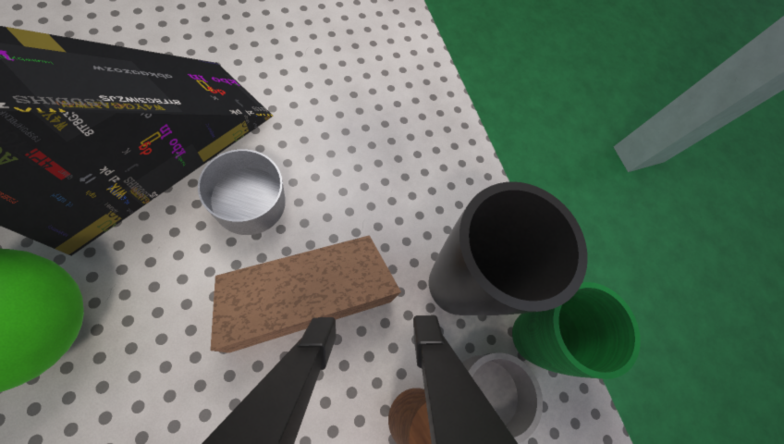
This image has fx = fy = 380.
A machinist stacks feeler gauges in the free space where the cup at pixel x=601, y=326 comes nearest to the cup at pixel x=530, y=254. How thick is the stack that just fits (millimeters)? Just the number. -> 10
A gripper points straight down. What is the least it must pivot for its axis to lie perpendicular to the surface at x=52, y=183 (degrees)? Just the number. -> 90
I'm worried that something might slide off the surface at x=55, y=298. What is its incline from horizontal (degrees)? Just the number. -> 74
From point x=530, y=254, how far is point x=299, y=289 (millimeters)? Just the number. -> 130
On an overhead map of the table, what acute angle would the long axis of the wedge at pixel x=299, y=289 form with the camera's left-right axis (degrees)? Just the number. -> 18
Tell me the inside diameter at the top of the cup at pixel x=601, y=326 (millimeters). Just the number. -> 42
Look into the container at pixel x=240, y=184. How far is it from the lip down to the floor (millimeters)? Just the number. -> 21
